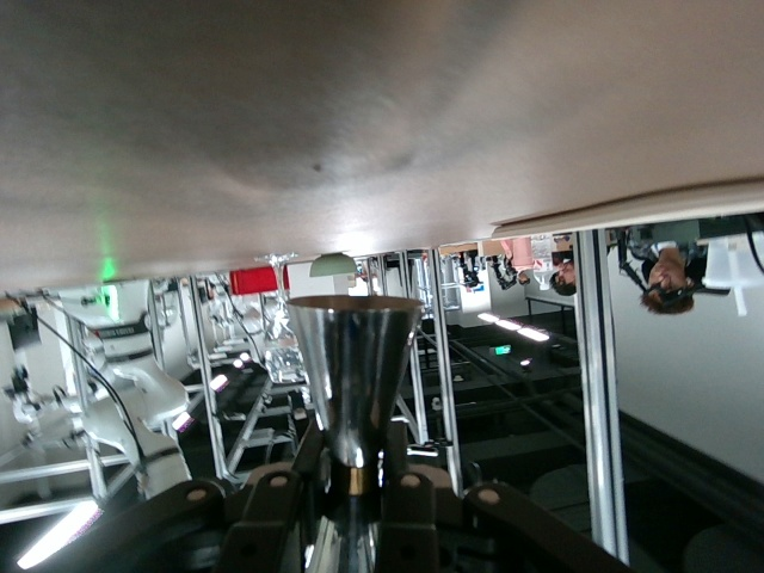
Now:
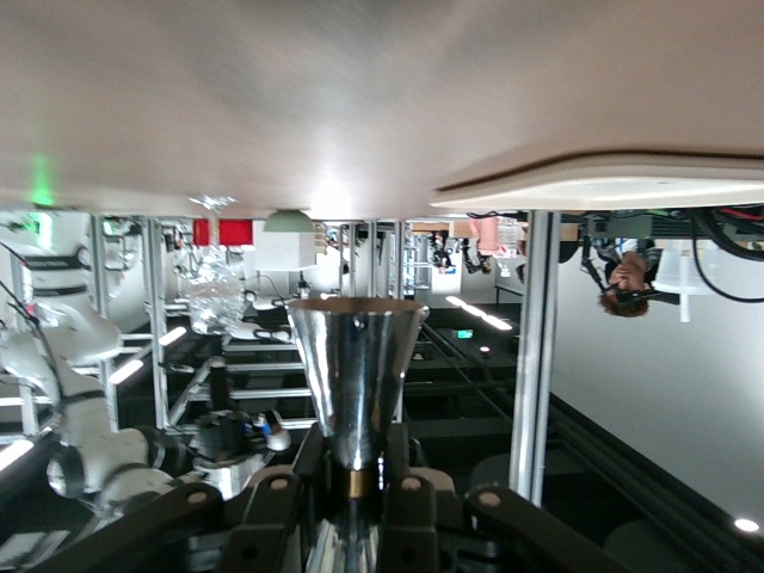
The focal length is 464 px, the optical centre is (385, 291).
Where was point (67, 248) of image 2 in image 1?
[133, 315]
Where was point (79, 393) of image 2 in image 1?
[156, 451]
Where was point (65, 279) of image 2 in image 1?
[133, 345]
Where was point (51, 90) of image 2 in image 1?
[262, 215]
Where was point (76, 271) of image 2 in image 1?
[143, 335]
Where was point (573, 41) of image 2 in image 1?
[706, 146]
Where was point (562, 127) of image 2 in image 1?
[655, 180]
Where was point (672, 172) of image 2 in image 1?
[746, 197]
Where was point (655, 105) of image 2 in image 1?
[747, 161]
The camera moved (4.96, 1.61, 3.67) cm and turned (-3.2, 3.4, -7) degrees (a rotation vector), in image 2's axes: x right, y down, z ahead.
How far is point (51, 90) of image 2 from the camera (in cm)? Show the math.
In image 1: (262, 215)
Lens distortion: small
Corrected for the turn = (262, 215) rotated by (3.2, -3.4, 7) degrees = (243, 170)
Disparity in x = 243 - 51 = 192 px
Pixels from centre = 243 - 385 = -142 px
Depth = (focal length * move right - pixels from centre * move ahead) / disparity = (464 * 4.96 - (-142) * 3.67) / 192 = (2301.44 - (-521.14)) / 192 = 2822.58 / 192 = 14.7 cm
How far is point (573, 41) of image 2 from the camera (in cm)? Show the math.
In image 1: (706, 146)
Lens distortion: small
Corrected for the turn = (706, 146) rotated by (3.2, -3.4, 7) degrees = (688, 161)
Disparity in y = 161 - 41 = 120 px
Pixels from centre = 161 - 291 = -130 px
Depth = (focal length * move down - pixels from centre * move ahead) / disparity = (464 * 1.61 - (-130) * 3.67) / 120 = (747.04 - (-477.1)) / 120 = 1224.14 / 120 = 10.2 cm
